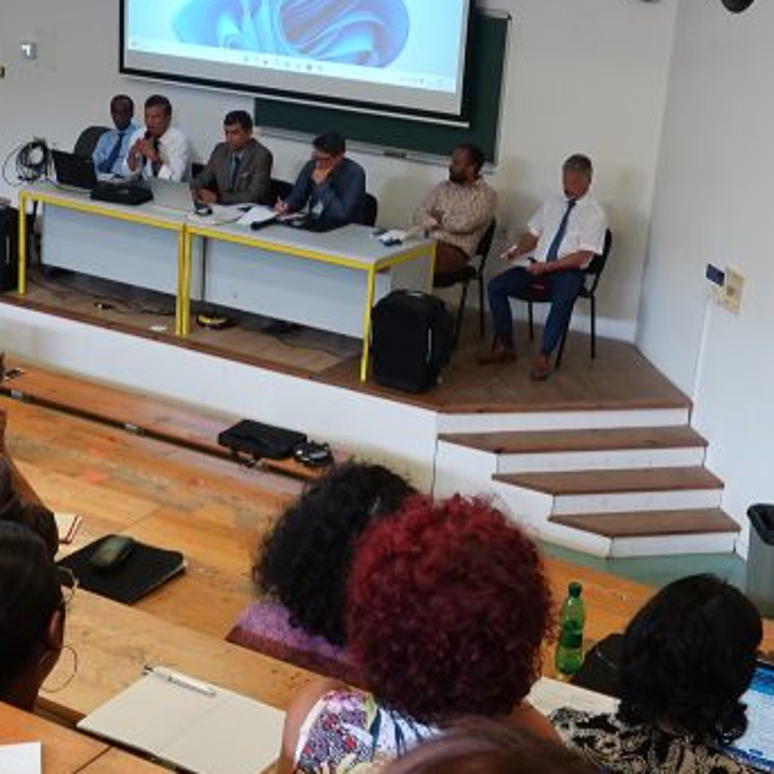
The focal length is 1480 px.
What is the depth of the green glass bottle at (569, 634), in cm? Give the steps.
Edges: (571, 581), (569, 676)
True size ≈ 25.1 cm
Size in pixels = sqrt((571 - 569)^2 + (676 - 581)^2) = 95 px
Depth = focal length * true size / size in pixels = 1480 * 25.1 / 95 = 391.0 cm
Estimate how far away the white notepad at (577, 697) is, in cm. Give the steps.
Edges: (530, 691), (611, 712)
True size ≈ 16.9 cm
Size in pixels = sqrt((611 - 530)^2 + (712 - 691)^2) = 84 px
Depth = focal length * true size / size in pixels = 1480 * 16.9 / 84 = 297.8 cm
